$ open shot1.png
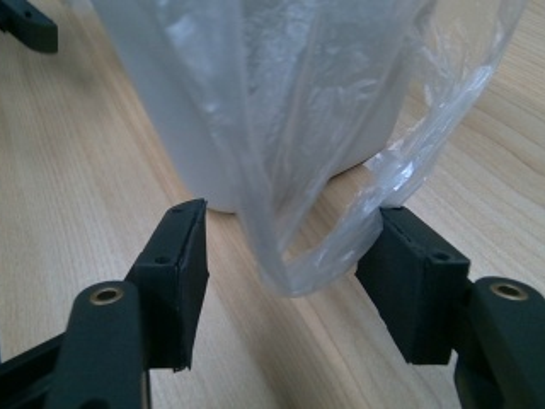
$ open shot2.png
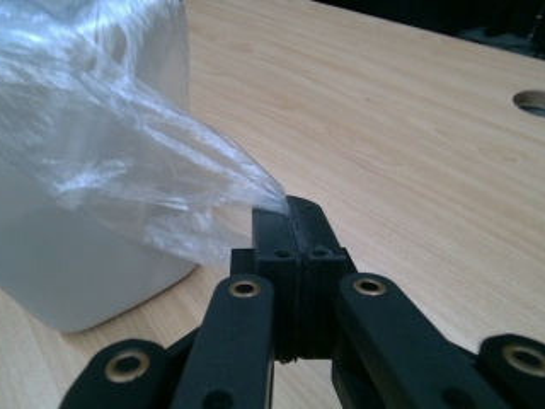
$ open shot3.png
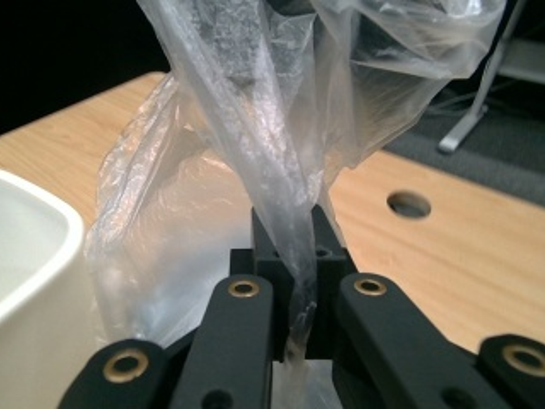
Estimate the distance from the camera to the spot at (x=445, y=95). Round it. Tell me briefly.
Maybe 2.05 metres.
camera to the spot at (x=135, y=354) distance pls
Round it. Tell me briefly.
Estimated at 0.06 metres.
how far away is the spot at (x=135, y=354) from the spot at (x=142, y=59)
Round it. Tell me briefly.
approx 1.56 metres
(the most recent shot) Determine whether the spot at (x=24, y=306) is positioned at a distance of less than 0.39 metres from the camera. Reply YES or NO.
YES
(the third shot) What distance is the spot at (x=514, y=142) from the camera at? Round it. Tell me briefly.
1.76 metres or so.
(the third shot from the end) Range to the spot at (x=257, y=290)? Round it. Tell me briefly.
Around 0.14 metres.
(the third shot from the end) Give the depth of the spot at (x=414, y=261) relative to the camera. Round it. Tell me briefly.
Estimated at 0.08 metres.
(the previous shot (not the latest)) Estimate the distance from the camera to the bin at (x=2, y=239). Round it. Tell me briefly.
Somewhere near 0.14 metres.
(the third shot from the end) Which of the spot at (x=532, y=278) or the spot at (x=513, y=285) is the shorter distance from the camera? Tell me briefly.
the spot at (x=513, y=285)
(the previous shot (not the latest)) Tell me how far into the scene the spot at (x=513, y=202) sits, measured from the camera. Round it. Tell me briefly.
I'd estimate 0.27 metres.
